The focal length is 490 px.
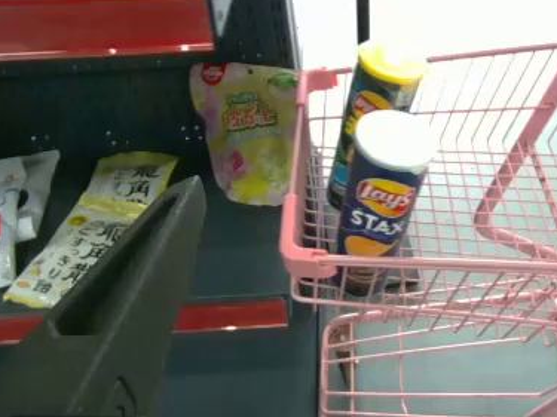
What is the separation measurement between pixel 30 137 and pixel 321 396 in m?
0.678

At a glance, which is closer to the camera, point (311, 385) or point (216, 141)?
point (216, 141)

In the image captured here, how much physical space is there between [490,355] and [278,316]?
0.673 metres

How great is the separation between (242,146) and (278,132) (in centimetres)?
5.7

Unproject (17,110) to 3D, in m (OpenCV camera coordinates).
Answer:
(-0.397, -0.151, 0.819)

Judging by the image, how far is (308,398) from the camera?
0.931m

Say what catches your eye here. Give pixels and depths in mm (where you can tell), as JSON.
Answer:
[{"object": "cart", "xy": [553, 264]}, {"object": "yellow-lidded can", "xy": [382, 92], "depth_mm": 463}, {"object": "blue can", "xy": [379, 204], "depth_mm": 406}]

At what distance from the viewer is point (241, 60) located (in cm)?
70.1

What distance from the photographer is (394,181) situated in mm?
381

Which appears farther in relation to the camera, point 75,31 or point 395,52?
point 395,52

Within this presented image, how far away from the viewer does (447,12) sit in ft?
7.311

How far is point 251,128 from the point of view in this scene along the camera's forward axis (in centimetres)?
70.0

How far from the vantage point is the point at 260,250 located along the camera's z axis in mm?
703

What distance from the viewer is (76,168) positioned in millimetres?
868

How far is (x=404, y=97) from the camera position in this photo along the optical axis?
0.463 meters

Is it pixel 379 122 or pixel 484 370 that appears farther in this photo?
pixel 484 370

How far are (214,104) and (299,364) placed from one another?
547 mm

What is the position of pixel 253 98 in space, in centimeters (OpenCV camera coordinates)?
(-3.2, -15.1, 68.5)
